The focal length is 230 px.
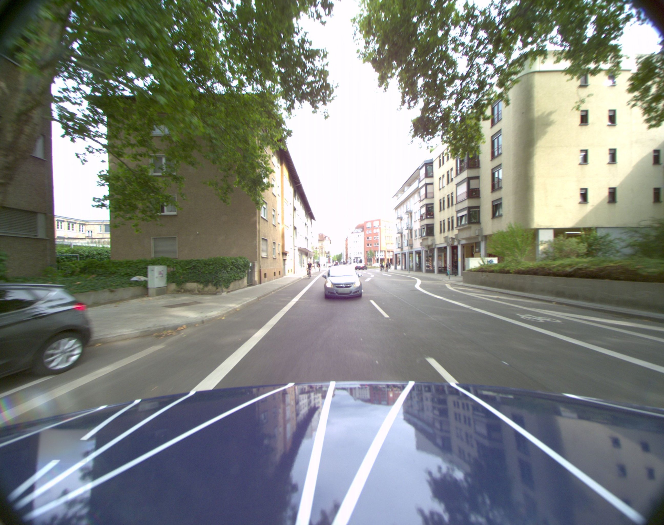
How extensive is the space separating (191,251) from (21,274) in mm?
7226

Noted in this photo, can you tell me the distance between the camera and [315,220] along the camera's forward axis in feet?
199

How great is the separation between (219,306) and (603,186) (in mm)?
24792

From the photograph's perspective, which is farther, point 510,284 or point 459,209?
point 459,209

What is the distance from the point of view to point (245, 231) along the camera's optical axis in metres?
16.2

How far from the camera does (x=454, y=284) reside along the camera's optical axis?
1729 centimetres

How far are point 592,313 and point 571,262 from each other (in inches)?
116

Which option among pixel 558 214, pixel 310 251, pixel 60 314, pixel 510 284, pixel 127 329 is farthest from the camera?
pixel 310 251

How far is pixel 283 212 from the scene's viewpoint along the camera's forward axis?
2407 cm

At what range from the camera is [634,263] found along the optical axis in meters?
7.82

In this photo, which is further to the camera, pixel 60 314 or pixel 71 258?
pixel 71 258

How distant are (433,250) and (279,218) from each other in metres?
21.7

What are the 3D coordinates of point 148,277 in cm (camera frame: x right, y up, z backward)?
(-808, -54, -1019)

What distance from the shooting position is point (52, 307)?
3.65 metres

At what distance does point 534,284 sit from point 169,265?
16.9 metres

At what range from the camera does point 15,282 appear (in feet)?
27.6

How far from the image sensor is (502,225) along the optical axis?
18.0m

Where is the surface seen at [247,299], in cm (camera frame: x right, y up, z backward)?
(-401, -161, -1088)

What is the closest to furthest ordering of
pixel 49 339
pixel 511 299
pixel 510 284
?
pixel 49 339 → pixel 511 299 → pixel 510 284

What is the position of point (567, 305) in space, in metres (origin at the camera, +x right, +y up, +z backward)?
(8.62, -1.47, -8.57)

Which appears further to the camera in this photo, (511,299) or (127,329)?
(511,299)

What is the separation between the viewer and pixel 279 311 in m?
8.61

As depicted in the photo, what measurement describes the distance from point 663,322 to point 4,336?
13.1 metres
